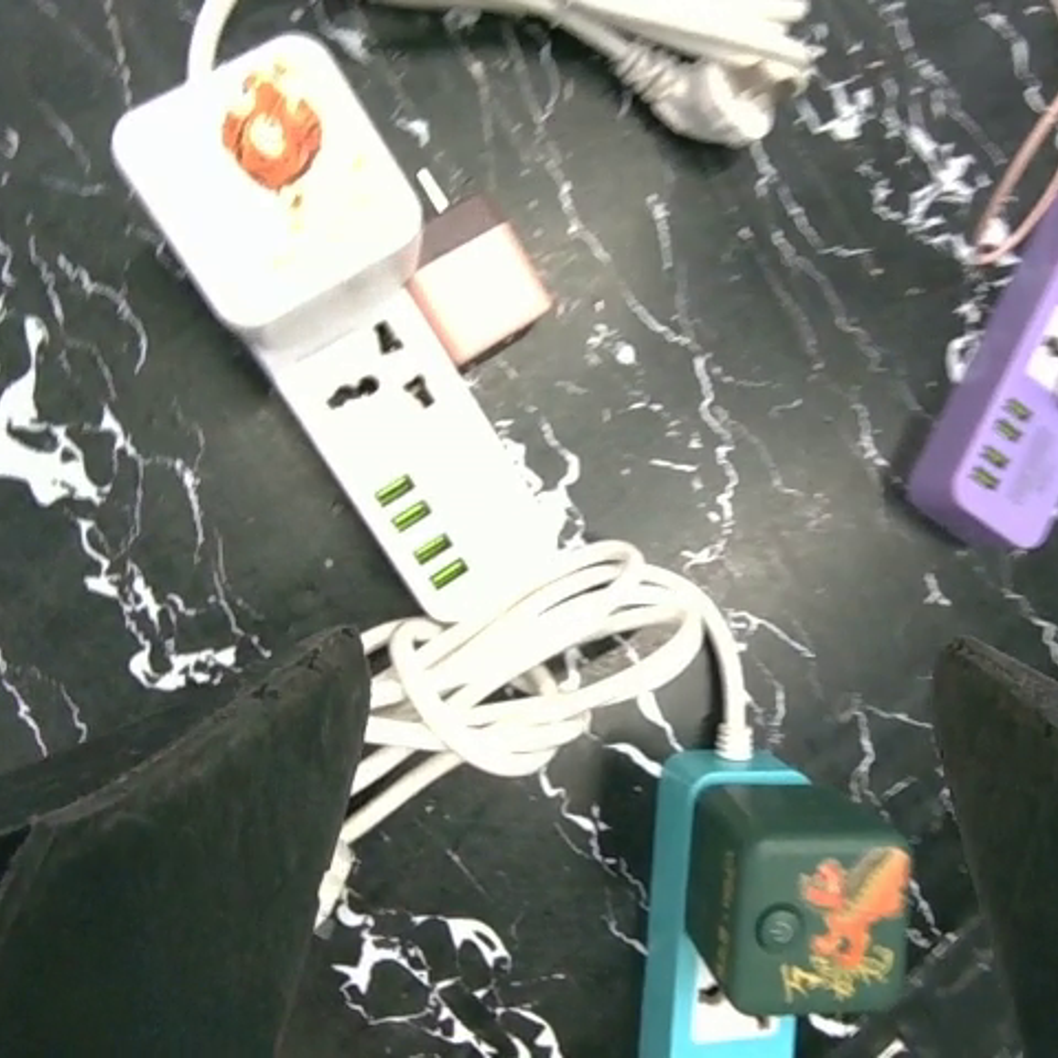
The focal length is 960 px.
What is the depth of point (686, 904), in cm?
32.7
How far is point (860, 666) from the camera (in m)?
0.389
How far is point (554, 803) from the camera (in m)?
0.348
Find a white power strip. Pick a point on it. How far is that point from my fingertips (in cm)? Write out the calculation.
Where the fingertips would meet: at (646, 651), depth ≈ 14.9 cm
White power strip: at (254, 159), depth ≈ 22.6 cm
Ahead = object depth − fingertip depth = 22.6 − 14.9 = 7.7 cm
Right of the fingertips ≈ -9.5 cm
Down from the fingertips ≈ -10.8 cm
Distance = √(ahead² + right² + down²) = √(7.7² + (-9.5)² + (-10.8)²) = 16.3 cm
